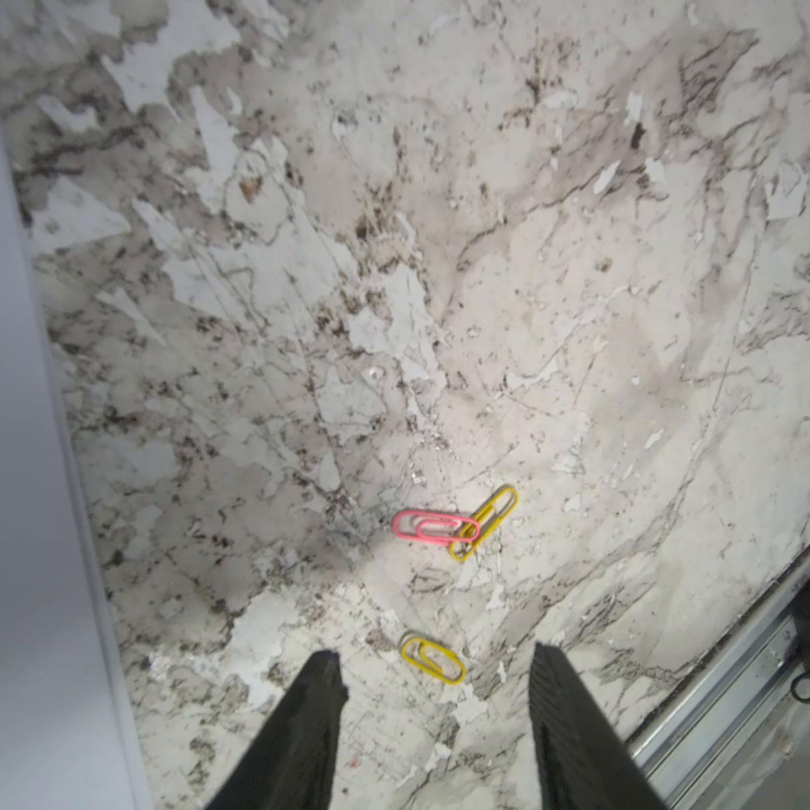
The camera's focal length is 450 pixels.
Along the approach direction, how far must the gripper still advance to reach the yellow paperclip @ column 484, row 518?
0.052 metres.
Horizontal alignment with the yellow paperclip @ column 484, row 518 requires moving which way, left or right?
Right.
